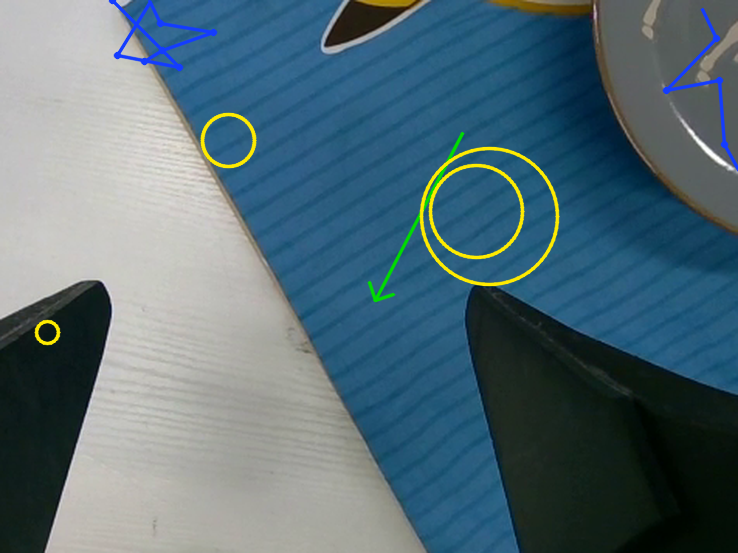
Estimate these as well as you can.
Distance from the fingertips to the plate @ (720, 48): 220 mm.
